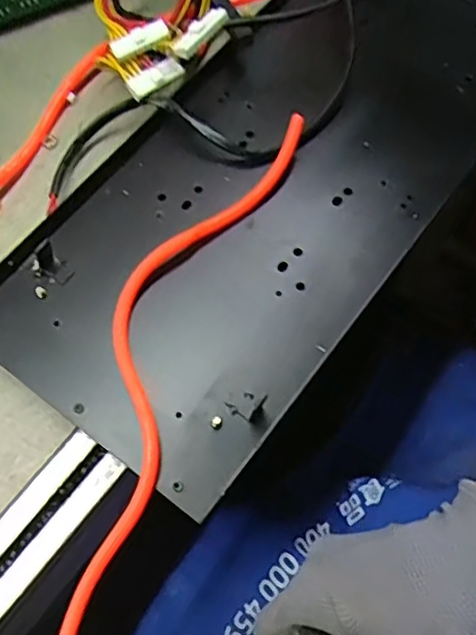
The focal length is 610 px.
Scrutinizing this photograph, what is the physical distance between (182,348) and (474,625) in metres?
0.21

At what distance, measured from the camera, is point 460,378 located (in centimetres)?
54.3

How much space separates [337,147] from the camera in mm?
445

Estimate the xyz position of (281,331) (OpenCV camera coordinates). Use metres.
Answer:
(0.026, 0.009, 0.379)

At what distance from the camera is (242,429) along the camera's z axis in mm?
349

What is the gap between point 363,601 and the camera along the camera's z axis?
260 mm

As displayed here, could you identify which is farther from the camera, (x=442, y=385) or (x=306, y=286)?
(x=442, y=385)

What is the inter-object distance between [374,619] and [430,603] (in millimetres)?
24

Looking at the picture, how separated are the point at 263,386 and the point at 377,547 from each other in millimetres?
119

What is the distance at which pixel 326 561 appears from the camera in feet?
0.91

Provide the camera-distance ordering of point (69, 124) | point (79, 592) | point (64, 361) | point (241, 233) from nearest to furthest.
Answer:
point (79, 592), point (64, 361), point (241, 233), point (69, 124)

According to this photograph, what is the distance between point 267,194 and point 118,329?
5.38 inches

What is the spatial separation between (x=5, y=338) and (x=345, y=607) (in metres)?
0.25

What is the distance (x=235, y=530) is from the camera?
46.5 centimetres

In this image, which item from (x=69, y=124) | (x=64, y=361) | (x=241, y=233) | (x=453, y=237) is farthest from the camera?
(x=453, y=237)

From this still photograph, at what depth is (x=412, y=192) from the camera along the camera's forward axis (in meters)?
0.42

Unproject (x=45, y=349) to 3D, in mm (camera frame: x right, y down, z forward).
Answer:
(-119, 20, 369)

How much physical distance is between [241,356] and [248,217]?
3.89 inches

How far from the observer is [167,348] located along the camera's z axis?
0.37 metres

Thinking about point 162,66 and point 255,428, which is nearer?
point 255,428

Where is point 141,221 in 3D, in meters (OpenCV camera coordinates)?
(-0.066, -0.064, 0.415)

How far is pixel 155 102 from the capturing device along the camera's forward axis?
17.33 inches

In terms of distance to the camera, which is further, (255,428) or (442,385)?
(442,385)
